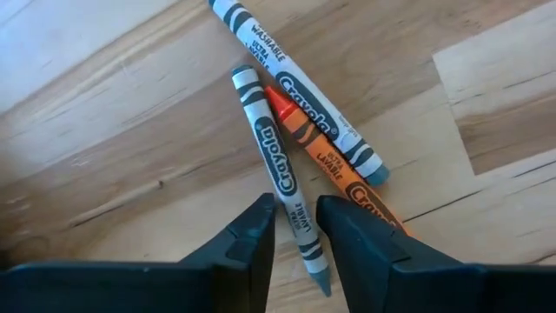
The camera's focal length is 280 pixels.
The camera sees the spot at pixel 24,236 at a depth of 13.5 centimeters.
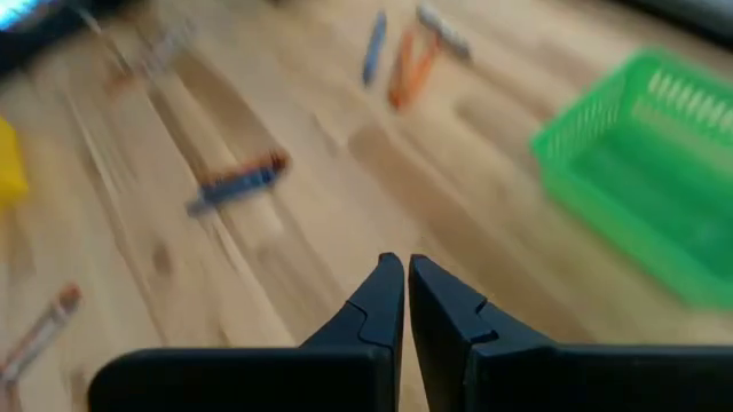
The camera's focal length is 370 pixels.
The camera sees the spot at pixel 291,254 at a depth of 31.3 centimeters.
